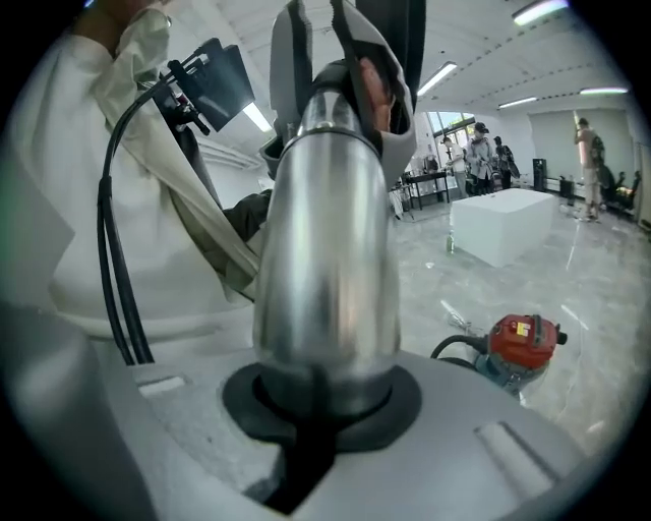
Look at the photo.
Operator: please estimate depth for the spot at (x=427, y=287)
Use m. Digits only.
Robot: 1.290
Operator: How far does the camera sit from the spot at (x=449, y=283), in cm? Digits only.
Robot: 121.6
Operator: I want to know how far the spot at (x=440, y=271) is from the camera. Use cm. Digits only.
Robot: 140.6
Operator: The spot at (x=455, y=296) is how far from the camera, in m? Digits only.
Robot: 1.063
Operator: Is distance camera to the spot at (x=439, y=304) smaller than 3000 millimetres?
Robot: Yes
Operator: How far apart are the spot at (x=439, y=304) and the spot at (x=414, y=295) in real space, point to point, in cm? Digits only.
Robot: 24.5
